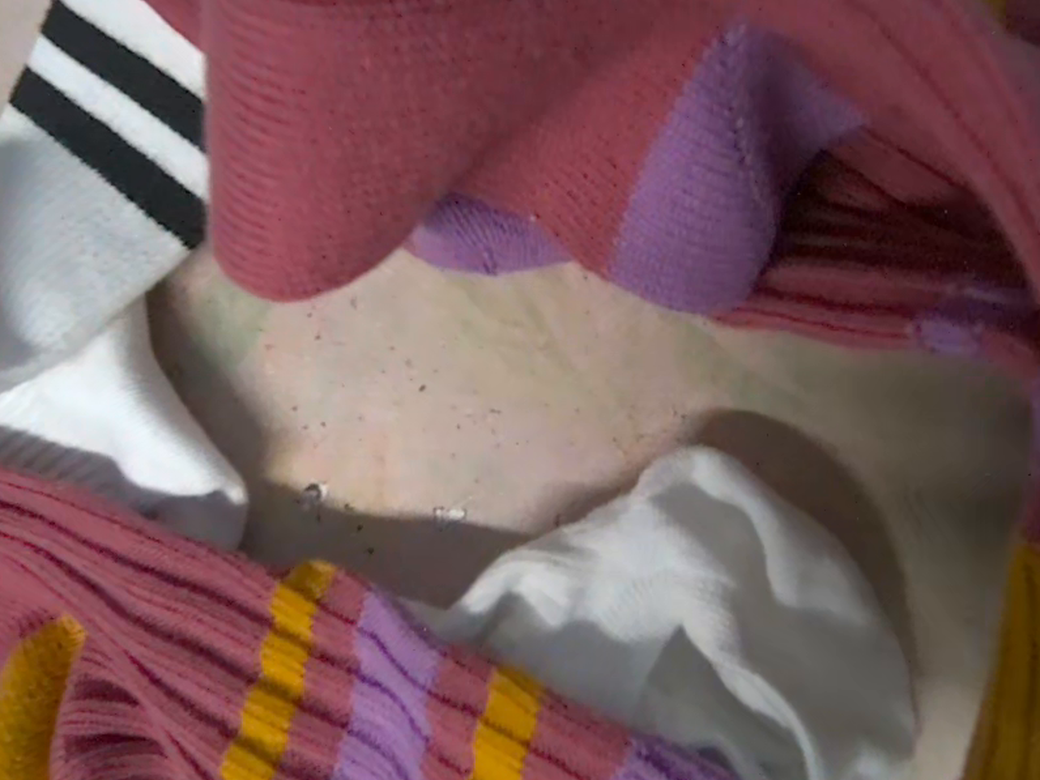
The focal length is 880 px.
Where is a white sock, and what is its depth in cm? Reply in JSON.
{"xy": [690, 609], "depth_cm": 15.8}
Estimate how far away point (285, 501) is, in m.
0.196
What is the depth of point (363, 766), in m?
0.171
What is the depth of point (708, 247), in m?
0.128
